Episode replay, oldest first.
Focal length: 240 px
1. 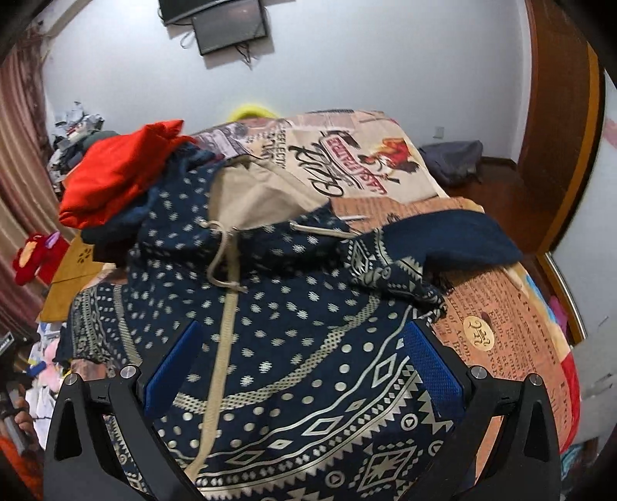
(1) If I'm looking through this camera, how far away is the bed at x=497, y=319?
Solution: 6.3 inches
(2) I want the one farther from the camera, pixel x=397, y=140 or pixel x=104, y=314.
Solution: pixel x=397, y=140
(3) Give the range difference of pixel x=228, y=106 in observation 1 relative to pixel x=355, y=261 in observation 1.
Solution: 36.0 inches
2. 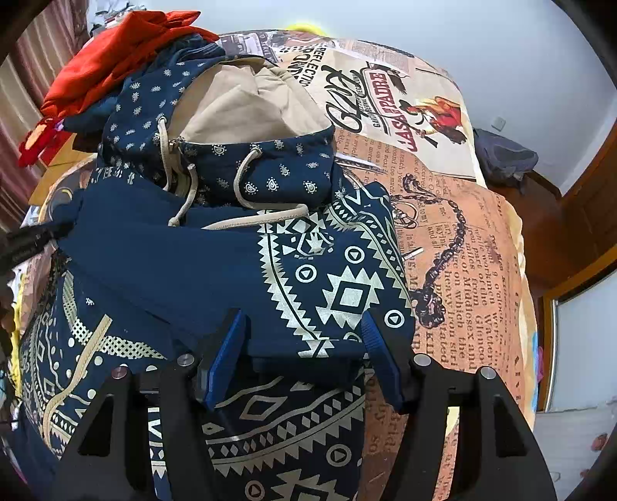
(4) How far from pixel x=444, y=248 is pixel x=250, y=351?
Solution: 6.5 inches
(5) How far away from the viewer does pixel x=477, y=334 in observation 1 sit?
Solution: 6.1 inches
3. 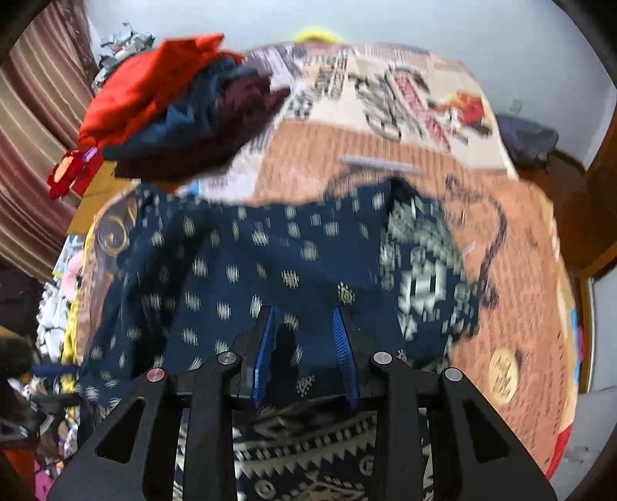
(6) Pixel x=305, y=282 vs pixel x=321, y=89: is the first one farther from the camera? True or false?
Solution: false
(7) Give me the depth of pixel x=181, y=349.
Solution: 5.6 inches
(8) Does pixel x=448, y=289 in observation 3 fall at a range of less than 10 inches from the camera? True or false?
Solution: true
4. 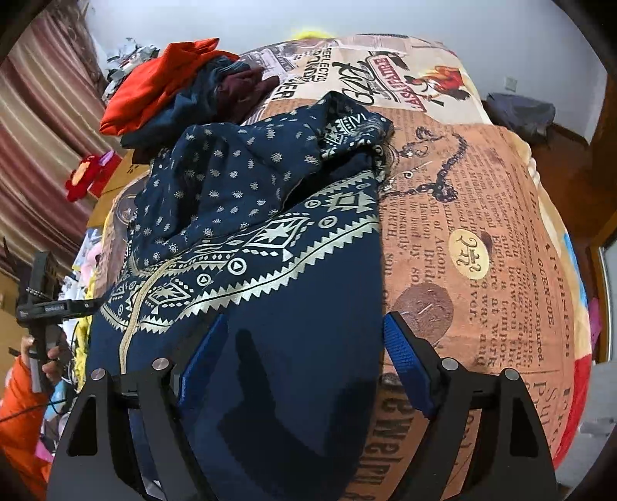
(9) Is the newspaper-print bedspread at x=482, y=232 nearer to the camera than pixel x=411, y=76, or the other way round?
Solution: the newspaper-print bedspread at x=482, y=232
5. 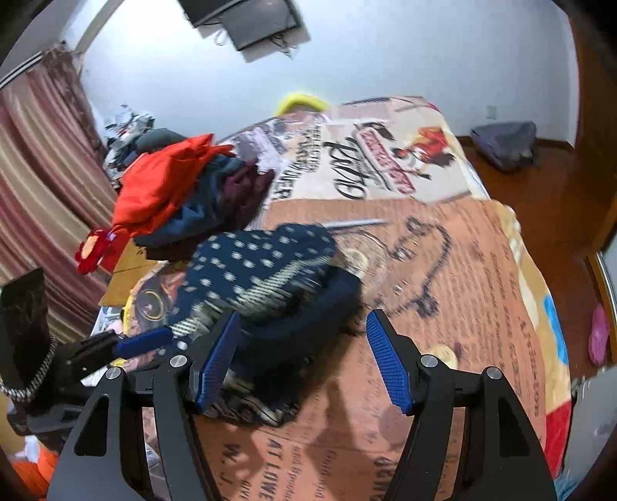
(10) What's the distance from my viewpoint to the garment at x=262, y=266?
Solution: 10.2 inches
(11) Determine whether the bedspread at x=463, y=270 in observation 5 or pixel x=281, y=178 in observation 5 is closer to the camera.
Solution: the bedspread at x=463, y=270 in observation 5
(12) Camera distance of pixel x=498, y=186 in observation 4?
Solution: 5.9 inches
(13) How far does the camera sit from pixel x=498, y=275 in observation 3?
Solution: 5.9 inches
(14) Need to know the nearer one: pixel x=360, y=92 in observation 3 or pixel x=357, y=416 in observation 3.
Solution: pixel x=357, y=416 in observation 3
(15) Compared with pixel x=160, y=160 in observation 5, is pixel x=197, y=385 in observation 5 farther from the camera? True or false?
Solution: false
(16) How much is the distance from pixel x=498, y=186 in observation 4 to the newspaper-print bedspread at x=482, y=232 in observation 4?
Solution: 2.6 inches
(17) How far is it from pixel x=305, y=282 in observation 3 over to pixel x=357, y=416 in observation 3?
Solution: 3.5 inches
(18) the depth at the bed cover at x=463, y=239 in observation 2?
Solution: 6.8 inches
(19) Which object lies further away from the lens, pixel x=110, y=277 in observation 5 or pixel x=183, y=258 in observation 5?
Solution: pixel x=110, y=277 in observation 5
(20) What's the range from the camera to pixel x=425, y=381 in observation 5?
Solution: 2.5 inches
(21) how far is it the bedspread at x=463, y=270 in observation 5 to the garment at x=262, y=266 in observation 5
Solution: 8.9 inches
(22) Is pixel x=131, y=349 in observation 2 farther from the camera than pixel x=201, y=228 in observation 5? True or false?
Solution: false
